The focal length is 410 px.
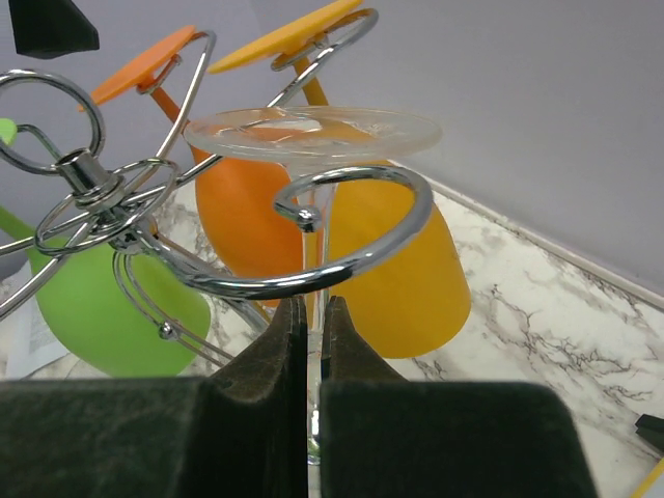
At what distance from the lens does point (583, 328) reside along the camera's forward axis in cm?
40.3

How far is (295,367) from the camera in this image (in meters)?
0.083

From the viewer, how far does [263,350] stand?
0.092 meters

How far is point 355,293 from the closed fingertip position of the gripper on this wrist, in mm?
59

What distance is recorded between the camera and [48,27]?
27.5 centimetres

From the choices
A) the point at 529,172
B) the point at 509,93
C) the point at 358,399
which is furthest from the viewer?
the point at 529,172

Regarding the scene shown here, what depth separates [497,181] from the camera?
52.3cm

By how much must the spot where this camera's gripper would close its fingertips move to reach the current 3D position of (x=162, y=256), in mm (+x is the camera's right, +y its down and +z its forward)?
(-62, -18, 10)

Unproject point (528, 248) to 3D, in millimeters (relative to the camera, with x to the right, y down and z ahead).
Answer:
(236, -4, 493)

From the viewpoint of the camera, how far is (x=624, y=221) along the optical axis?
0.402 meters

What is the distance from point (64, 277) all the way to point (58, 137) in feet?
2.206

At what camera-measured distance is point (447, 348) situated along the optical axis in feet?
1.405

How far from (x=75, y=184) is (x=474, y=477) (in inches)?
6.26

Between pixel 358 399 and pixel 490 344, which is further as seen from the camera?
pixel 490 344

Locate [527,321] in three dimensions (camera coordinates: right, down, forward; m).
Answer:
(0.202, 0.073, 0.425)

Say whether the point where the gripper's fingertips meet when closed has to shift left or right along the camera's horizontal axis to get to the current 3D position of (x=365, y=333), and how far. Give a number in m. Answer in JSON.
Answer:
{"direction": "right", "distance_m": 0.022}

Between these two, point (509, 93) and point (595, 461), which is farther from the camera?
point (509, 93)

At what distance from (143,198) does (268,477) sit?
126mm

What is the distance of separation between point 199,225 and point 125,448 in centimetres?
73.1

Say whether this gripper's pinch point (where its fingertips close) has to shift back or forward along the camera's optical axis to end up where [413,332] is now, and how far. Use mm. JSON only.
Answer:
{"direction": "forward", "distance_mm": 70}

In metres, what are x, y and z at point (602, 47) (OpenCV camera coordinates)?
(0.216, -0.165, 0.324)

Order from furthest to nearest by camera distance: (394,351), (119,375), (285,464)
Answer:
(119,375) → (394,351) → (285,464)

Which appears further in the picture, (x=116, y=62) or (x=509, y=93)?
(x=116, y=62)

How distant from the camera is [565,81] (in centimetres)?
36.7

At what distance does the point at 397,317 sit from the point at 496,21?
334mm

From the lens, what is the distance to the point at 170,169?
16.5 cm

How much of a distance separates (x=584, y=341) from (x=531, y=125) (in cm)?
22.8
